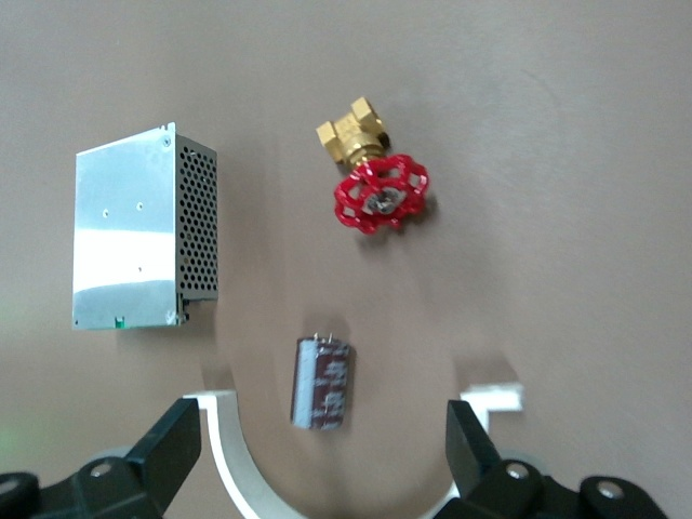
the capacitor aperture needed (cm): 3
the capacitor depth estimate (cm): 23
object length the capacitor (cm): 5
